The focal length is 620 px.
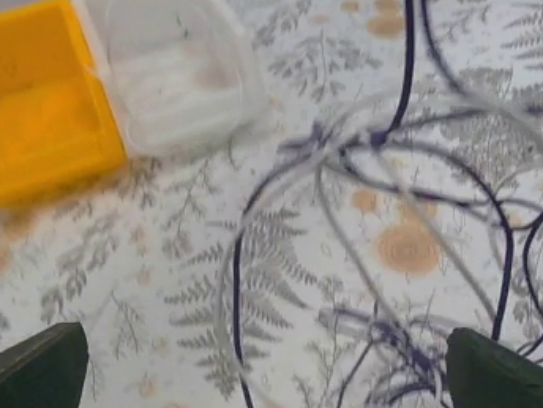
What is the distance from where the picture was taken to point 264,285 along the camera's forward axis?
0.426 meters

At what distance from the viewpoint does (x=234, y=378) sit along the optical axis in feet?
1.243

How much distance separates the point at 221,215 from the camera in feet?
1.558

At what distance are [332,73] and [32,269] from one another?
0.314 metres

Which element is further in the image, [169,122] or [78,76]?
[78,76]

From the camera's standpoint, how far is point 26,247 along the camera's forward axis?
472 millimetres

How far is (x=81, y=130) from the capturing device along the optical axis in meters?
0.558

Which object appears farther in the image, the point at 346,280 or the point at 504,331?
the point at 346,280

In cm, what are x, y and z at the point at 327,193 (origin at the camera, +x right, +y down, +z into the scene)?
(4.3, -0.7, 48.1)

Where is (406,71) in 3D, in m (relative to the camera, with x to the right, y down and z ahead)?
(0.120, -0.116, 0.565)

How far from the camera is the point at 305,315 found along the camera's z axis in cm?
40.6

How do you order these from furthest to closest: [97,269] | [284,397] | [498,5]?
[498,5], [97,269], [284,397]

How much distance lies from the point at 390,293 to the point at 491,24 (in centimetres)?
33.4

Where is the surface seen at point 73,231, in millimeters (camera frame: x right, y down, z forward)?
(-153, 22, 479)

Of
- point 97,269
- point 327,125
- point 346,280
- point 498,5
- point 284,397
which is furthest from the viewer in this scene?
point 498,5

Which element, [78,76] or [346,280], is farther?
[78,76]

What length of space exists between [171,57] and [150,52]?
0.023 m

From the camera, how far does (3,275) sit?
0.455 meters

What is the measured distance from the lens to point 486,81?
1.820 feet

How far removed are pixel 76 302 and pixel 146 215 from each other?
0.088 meters

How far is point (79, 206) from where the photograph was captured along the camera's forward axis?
0.497 metres

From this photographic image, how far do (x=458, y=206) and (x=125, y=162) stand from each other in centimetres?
25.7

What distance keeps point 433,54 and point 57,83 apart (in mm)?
357
